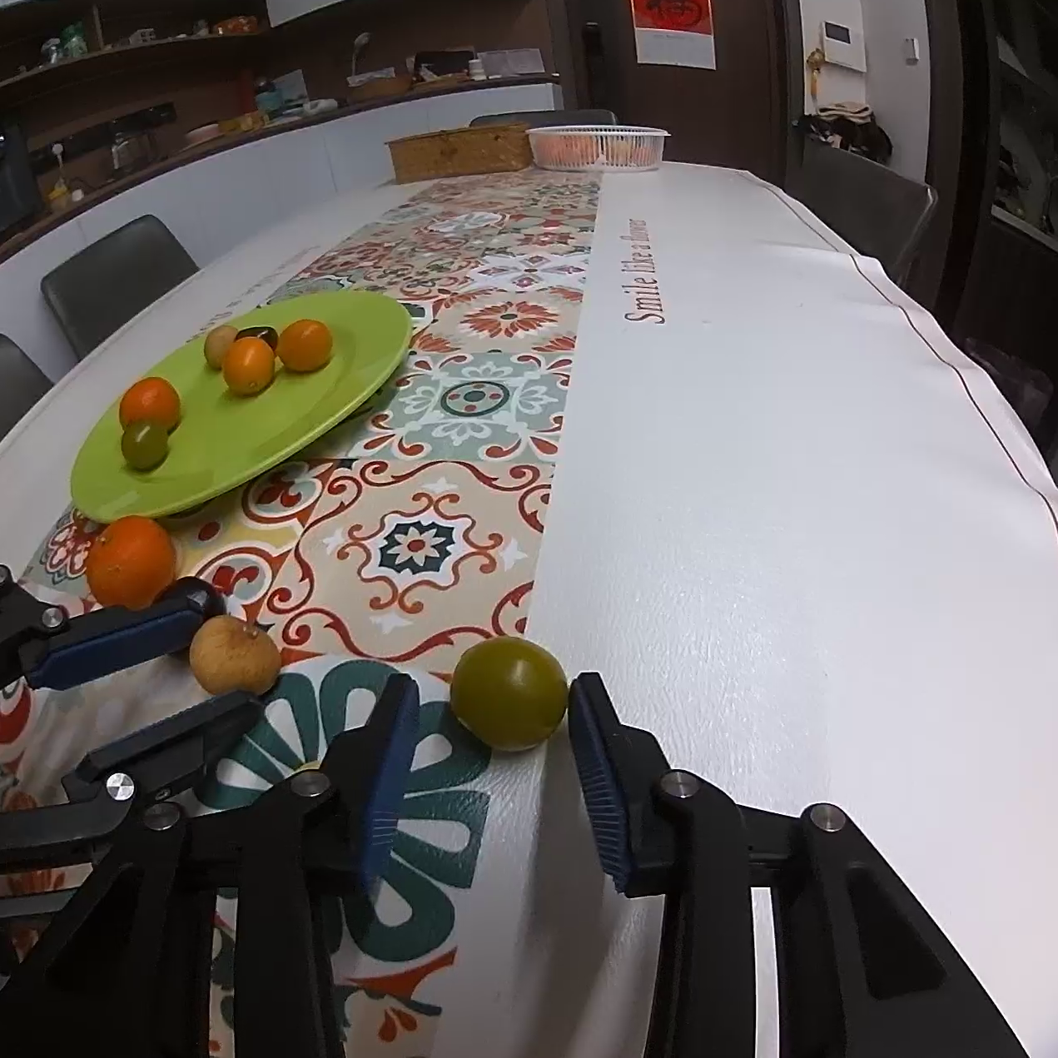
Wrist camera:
If the green fruit seen at (507,691) is to end up where the orange seen at (132,556) is now, must it go left or right in the camera view?
a: left
b: right
Answer: a
Nudge the orange seen at (132,556) a little rightward in the picture: are the green fruit seen at (507,691) and the orange seen at (132,556) then further apart or closer together?
a: further apart
b: closer together
Answer: b
